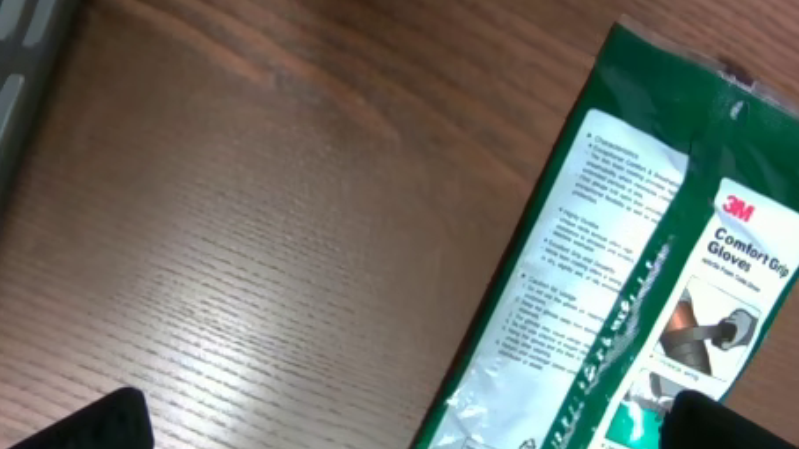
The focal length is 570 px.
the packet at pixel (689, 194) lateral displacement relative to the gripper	Right by 128 mm
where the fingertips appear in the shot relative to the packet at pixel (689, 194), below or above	Below
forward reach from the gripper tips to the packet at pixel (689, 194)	163 mm
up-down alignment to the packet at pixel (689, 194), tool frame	Down by 30 mm
